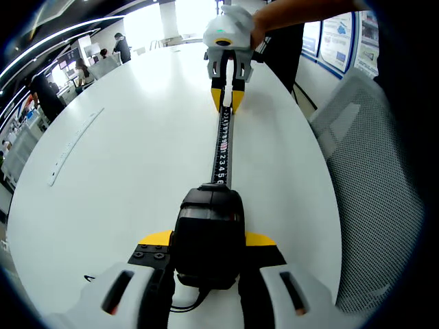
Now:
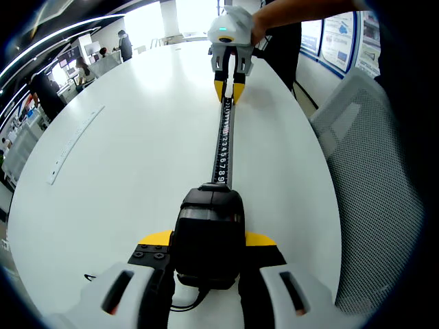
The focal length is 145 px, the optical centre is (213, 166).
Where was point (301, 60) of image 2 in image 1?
[300, 62]
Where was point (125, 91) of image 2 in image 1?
[124, 93]
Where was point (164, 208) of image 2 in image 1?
[164, 210]
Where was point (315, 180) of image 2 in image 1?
[314, 181]
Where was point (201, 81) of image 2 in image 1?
[200, 83]
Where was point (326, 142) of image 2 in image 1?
[326, 143]
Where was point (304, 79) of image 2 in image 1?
[302, 80]
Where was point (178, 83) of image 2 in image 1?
[177, 85]
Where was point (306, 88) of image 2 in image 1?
[305, 89]
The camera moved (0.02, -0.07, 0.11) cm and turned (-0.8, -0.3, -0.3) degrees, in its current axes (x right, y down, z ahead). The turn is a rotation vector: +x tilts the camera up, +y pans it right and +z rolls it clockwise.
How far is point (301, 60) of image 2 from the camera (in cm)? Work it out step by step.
Same point in image 1: (300, 62)
Lens distortion: too large to triangulate
Depth by eye ≈ 156.7 cm
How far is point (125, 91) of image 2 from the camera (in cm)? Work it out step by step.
Same point in image 1: (124, 93)
Lens distortion: too large to triangulate
Depth by eye ≈ 38.8 cm
